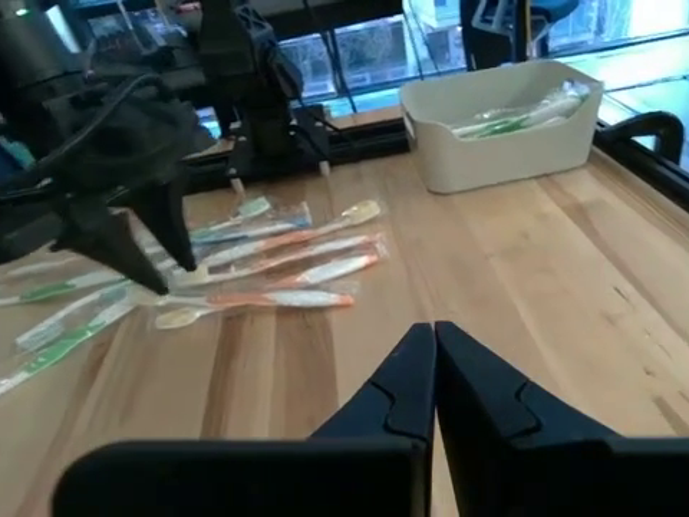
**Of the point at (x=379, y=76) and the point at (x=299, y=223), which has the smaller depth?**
The point at (x=299, y=223)

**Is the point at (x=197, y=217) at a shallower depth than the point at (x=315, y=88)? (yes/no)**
Yes

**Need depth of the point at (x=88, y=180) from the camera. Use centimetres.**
30.3 cm

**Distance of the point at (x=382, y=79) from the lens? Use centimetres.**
355.1 cm

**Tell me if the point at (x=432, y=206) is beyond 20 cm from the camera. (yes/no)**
Yes

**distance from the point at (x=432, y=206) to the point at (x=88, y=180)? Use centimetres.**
29.5 cm

